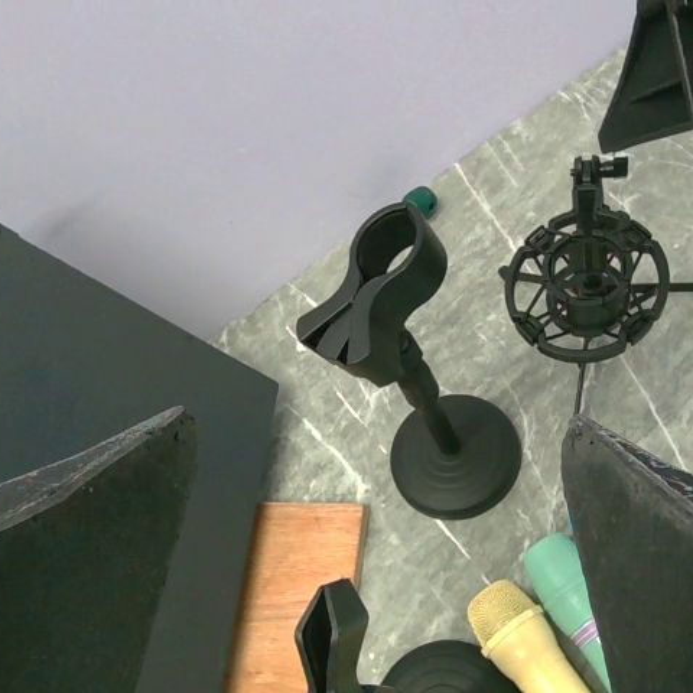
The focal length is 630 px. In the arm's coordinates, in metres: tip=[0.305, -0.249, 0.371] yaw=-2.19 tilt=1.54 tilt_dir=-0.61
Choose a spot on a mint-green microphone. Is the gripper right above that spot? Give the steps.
Mint-green microphone: pixel (552, 556)
Spot straight below the gripper: (521, 670)
Gap right in the image ≈ 0.028 m
Gap up in the image ≈ 0.069 m
Image right, in the arm's axes = (cos(yaw), sin(yaw)) = (cos(-2.19), sin(-2.19)) = (-0.580, -0.814)
Image up, in the arm's axes = (-sin(yaw), cos(yaw)) = (0.814, -0.580)
Move = gap right · image right + gap up · image up = 0.028 · (-0.580, -0.814) + 0.069 · (0.814, -0.580) = (0.040, -0.063) m
Target = tip + move = (0.305, -0.249) + (0.040, -0.063) = (0.345, -0.312) m
Distance to move = √(0.040² + (-0.063)²) = 0.075 m
Lined up (within 0.02 m)? 0.075 ≥ 0.02, so no
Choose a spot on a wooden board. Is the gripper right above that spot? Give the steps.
Wooden board: pixel (305, 552)
Spot straight below the gripper: (521, 670)
Gap right in the image ≈ -0.166 m
Gap up in the image ≈ 0.097 m
Image right, in the arm's axes = (cos(yaw), sin(yaw)) = (cos(-2.19), sin(-2.19)) = (-0.580, -0.814)
Image up, in the arm's axes = (-sin(yaw), cos(yaw)) = (0.814, -0.580)
Move = gap right · image right + gap up · image up = -0.166 · (-0.580, -0.814) + 0.097 · (0.814, -0.580) = (0.175, 0.079) m
Target = tip + move = (0.305, -0.249) + (0.175, 0.079) = (0.480, -0.170) m
Distance to move = √(0.175² + 0.079²) = 0.192 m
Lined up (within 0.02 m)? 0.192 ≥ 0.02, so no
